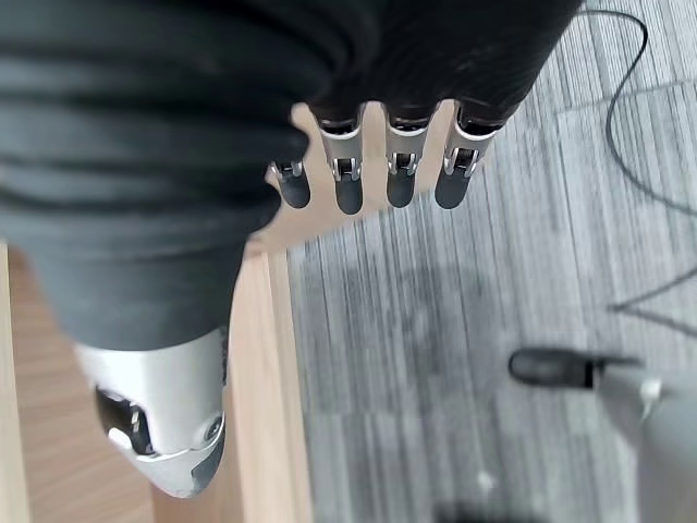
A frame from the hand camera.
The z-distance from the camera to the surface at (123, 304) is 5.0 cm.
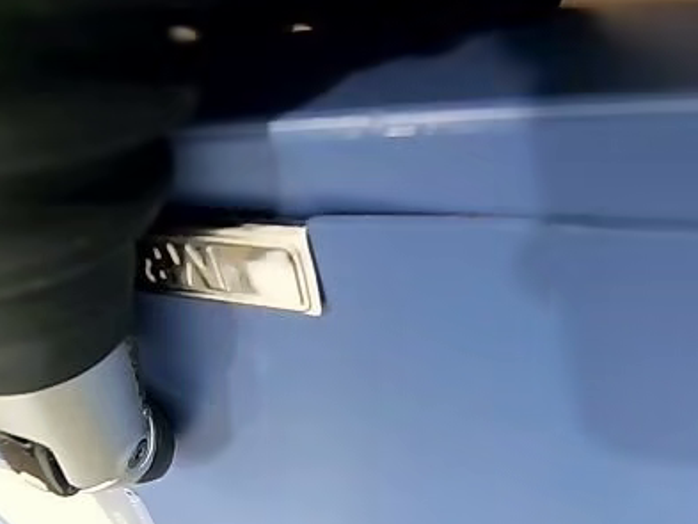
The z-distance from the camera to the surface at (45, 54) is 4.9 cm.
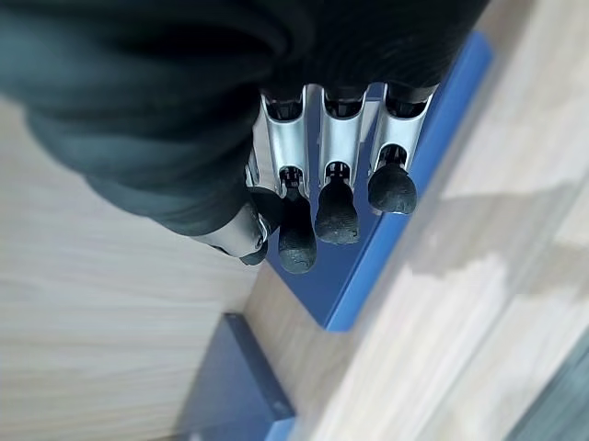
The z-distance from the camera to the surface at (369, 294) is 33.7 cm.
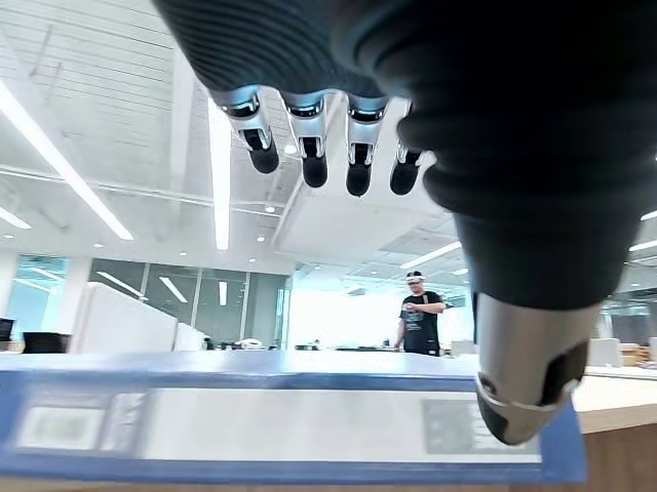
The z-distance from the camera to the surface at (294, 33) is 6.8 cm.
